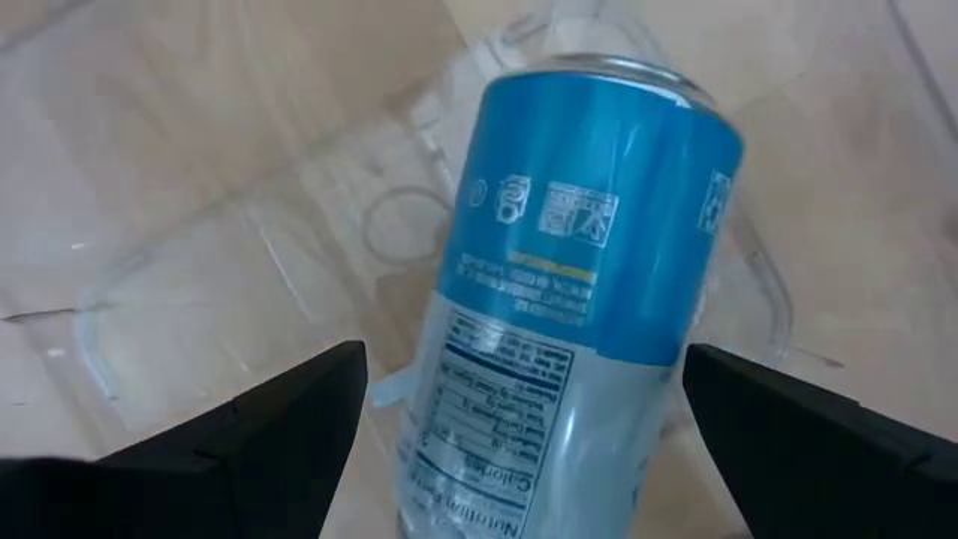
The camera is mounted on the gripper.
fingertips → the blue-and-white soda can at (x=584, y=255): 3.1 cm
